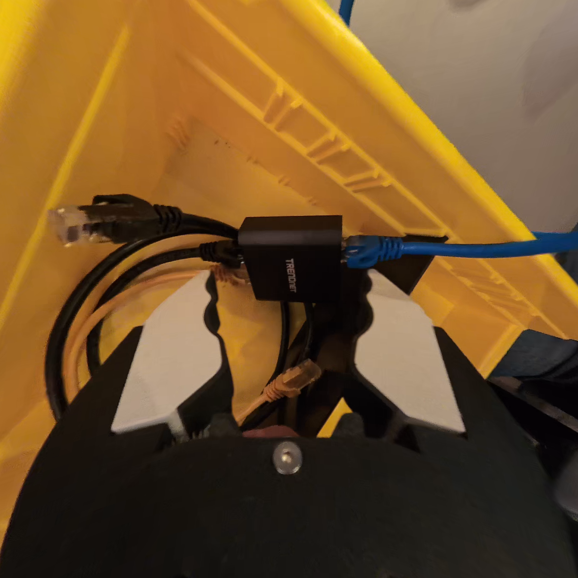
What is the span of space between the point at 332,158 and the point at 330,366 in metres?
0.109

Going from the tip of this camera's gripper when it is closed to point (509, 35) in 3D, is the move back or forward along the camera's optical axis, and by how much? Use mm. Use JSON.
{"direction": "forward", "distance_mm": 31}

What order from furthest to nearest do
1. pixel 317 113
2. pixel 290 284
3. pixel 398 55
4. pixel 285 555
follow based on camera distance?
pixel 398 55
pixel 290 284
pixel 317 113
pixel 285 555

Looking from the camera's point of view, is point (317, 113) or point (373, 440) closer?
point (373, 440)

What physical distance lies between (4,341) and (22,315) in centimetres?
1.1

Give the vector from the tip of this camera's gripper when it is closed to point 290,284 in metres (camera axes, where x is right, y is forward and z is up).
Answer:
(0.001, -0.012, -0.008)

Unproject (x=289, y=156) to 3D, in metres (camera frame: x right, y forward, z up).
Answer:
(0.000, 0.122, 0.067)

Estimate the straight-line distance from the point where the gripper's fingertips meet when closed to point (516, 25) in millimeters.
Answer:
242

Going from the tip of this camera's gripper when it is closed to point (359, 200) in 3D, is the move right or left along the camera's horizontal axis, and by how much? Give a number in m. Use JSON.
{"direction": "right", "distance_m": 0.036}

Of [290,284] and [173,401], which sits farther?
[290,284]

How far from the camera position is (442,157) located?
3.01 inches

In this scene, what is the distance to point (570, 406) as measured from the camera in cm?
40.2

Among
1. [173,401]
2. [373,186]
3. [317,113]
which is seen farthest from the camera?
[373,186]

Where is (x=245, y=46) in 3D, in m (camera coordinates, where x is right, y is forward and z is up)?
(-0.013, 0.073, 0.073)

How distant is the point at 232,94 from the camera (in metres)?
0.099

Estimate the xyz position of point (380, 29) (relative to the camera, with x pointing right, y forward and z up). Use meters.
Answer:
(0.057, 0.151, 0.162)

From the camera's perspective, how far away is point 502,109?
0.621 ft

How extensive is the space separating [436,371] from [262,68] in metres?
0.109

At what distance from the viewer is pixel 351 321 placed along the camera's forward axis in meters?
0.139

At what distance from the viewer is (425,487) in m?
0.045

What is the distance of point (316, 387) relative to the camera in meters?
0.148

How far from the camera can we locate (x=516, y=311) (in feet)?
0.547

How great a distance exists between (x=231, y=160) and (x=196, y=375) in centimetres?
12.9

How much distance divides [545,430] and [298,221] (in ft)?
1.642

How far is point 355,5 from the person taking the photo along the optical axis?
144 mm

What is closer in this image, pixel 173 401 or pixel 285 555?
pixel 285 555
